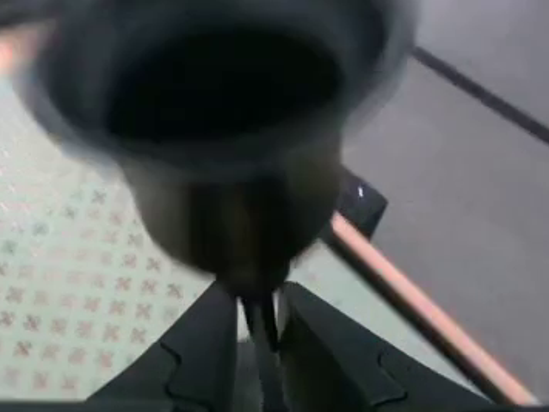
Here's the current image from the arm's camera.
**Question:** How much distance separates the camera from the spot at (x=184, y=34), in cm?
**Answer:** Estimated at 8.9 cm.

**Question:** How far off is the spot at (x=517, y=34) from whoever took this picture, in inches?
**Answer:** The depth is 87.1 in.

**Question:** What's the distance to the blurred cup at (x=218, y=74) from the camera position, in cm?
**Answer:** The camera is 9.3 cm from the blurred cup at (x=218, y=74).

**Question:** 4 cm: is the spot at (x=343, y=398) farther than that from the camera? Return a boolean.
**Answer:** true

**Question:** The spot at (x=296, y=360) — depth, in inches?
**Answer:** It's 3.5 in away.

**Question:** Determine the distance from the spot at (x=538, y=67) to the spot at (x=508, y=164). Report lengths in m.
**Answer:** My estimate is 0.587 m.

